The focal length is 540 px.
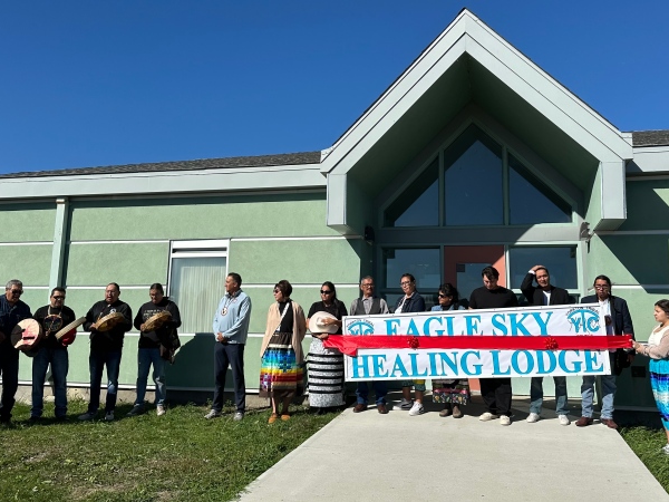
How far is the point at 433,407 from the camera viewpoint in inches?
288

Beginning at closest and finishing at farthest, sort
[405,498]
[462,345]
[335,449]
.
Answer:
[405,498], [335,449], [462,345]

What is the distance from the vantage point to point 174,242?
30.8 ft

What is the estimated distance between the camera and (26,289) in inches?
388

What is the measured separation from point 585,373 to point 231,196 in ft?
19.7

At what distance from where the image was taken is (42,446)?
20.1 ft

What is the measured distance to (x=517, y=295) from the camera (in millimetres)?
8518

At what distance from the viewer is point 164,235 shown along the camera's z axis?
943cm

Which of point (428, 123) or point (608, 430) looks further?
point (428, 123)

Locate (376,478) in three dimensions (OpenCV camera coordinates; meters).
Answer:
(0.37, 1.99, 4.75)

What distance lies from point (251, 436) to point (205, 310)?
134 inches

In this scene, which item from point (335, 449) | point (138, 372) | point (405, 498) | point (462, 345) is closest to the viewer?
point (405, 498)

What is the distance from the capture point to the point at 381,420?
6580 millimetres

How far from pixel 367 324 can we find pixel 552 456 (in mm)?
2658

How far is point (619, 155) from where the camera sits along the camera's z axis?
6876 mm

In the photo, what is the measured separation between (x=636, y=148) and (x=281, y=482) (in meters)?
6.45

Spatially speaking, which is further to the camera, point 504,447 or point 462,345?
point 462,345

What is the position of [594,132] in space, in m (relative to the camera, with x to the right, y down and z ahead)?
(3.40, -1.55, 7.00)

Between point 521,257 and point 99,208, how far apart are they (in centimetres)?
733

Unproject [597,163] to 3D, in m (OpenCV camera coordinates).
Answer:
(3.50, -1.16, 7.13)

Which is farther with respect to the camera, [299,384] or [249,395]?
[249,395]

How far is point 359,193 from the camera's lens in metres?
8.39

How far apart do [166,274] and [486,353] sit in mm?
5518
